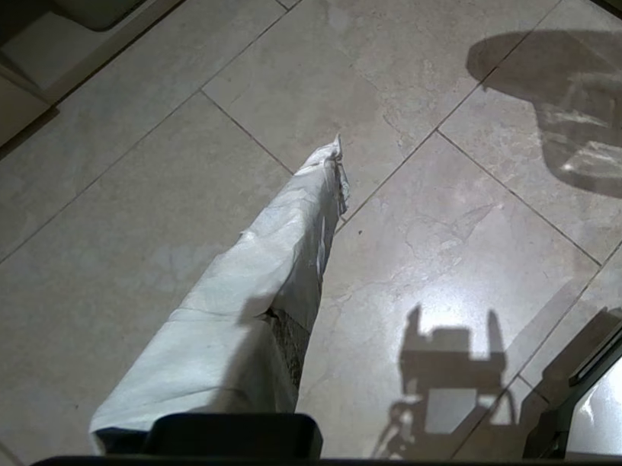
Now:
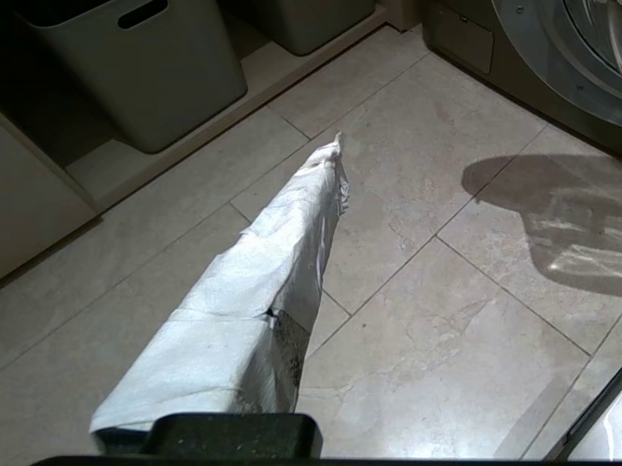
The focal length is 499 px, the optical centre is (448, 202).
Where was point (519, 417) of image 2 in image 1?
[522, 328]
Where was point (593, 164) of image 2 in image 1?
[621, 42]
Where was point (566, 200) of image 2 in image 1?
[586, 88]
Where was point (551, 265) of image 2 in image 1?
[565, 165]
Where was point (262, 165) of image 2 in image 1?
[234, 44]
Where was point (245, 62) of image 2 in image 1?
out of view
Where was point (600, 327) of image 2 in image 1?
[613, 235]
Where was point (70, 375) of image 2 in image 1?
[56, 283]
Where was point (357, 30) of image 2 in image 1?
out of view
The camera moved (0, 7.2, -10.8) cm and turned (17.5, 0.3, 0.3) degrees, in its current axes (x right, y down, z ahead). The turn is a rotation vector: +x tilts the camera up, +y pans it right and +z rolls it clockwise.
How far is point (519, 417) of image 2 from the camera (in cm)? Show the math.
Same point in image 1: (522, 328)
Lens distortion: small
With the camera's turn undone = (522, 328) rotated by (-17.5, -0.3, -0.3) degrees = (531, 509)
Shift in y = 509 - 417 = 92 px
Pixels from centre = 509 - 202 = 307 px
Depth = (focal length × move down - pixels from centre × move ahead) / shift = (499 × 7.2 - 307 × (-10.8)) / 92 = (3592.8 - (-3315.6)) / 92 = 6908.4 / 92 = 75.1 cm
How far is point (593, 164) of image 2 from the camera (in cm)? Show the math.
Same point in image 1: (621, 42)
Lens distortion: small
With the camera's turn undone = (621, 42) rotated by (-17.5, -0.3, -0.3) degrees = (609, 199)
Shift in y = 199 - 164 = 35 px
Pixels from centre = 199 - 202 = -3 px
Depth = (focal length × move down - pixels from centre × move ahead) / shift = (499 × 7.2 - (-3) × (-10.8)) / 35 = (3592.8 - 32.4) / 35 = 3560.4 / 35 = 101.7 cm
